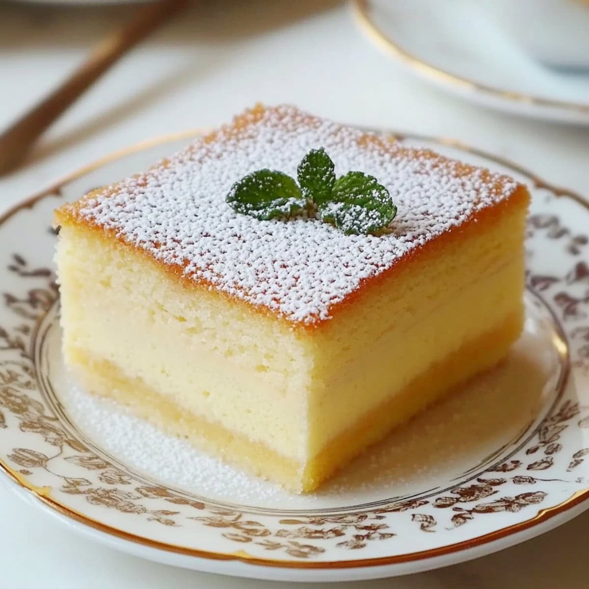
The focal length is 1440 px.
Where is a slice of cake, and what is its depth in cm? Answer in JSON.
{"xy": [288, 297], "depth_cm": 28.1}
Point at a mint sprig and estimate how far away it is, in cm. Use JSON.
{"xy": [316, 195], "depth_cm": 30.8}
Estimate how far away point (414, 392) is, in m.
0.315
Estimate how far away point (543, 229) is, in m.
0.360
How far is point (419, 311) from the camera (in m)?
0.305
